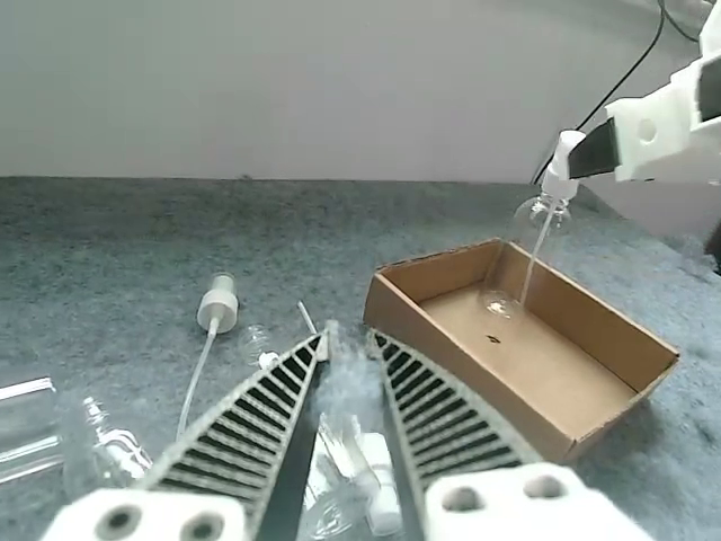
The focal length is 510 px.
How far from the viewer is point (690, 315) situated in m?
0.49

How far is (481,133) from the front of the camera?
61.0 centimetres

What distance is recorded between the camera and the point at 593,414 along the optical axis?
33.3cm

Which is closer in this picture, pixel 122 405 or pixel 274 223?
pixel 122 405

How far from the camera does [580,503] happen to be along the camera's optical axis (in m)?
0.07

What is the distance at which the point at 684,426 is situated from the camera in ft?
1.13

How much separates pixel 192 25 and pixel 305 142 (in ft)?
0.48

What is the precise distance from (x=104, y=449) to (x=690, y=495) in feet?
1.04

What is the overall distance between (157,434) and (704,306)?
52.4cm

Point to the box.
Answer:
(508,379)

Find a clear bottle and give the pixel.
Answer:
(343,388)

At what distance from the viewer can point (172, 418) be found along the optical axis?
10.05 inches

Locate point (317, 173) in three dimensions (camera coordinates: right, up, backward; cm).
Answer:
(-4.6, 10.3, -53.6)

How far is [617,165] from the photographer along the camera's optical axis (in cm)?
24.7

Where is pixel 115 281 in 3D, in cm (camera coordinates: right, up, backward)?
(-15.8, -0.7, -32.9)

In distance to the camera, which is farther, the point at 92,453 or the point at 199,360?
the point at 199,360

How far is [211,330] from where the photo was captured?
0.967 ft

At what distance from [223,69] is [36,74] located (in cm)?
13.7
